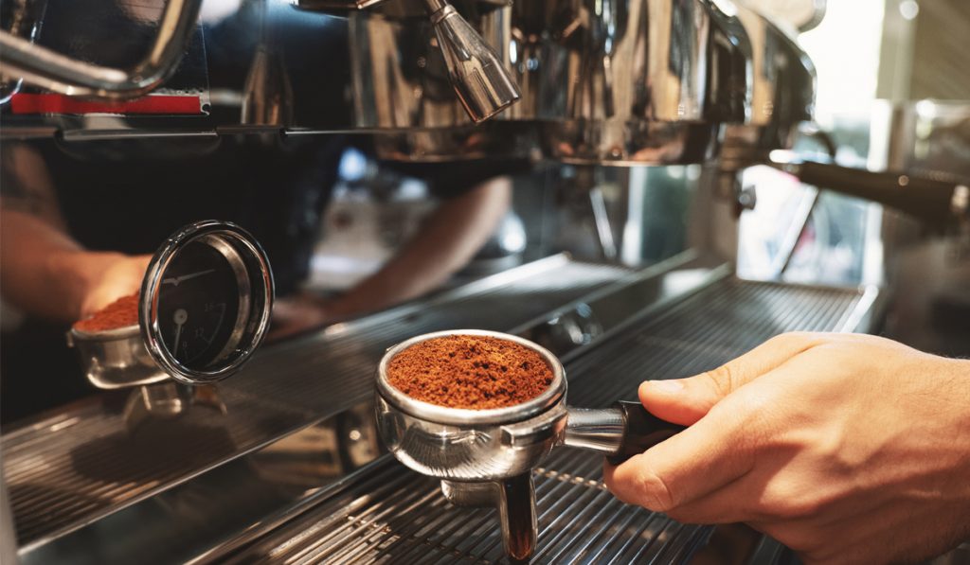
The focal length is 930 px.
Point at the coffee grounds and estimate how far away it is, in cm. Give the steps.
Location: (469, 372)
Opposite edges: (387, 370), (552, 374)
Apparent size = sqrt((552 - 387)**2 + (374 - 370)**2) = 165 px
True size ~ 5.6 cm
Depth = focal length * true size / apparent size = 930 * 5.6 / 165 = 31.6 cm
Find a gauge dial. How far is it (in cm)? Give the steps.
Location: (206, 303)
Opposite edges: (187, 381), (225, 223)
Apparent size = sqrt((225 - 187)**2 + (381 - 223)**2) = 163 px
True size ~ 6.6 cm
Depth = focal length * true size / apparent size = 930 * 6.6 / 163 = 37.7 cm
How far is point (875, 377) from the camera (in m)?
0.345
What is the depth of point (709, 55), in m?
0.453
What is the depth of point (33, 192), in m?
0.387
